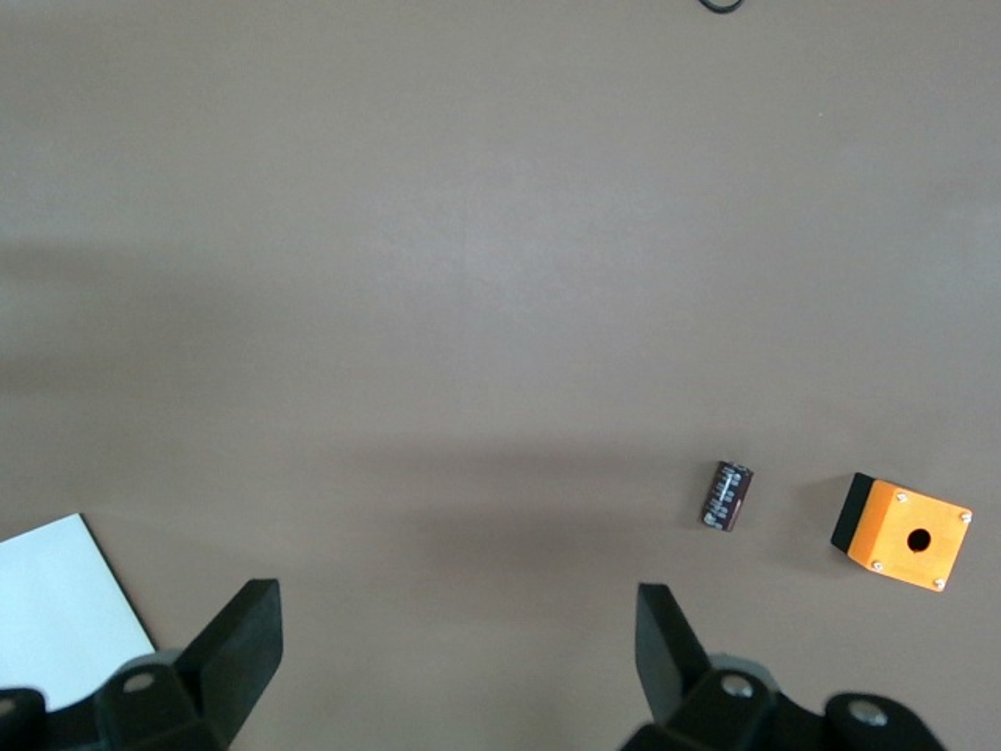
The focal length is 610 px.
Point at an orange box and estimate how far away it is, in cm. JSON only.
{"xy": [901, 532], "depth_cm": 53.0}
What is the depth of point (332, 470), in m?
0.593
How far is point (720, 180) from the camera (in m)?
0.564
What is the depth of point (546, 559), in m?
0.597
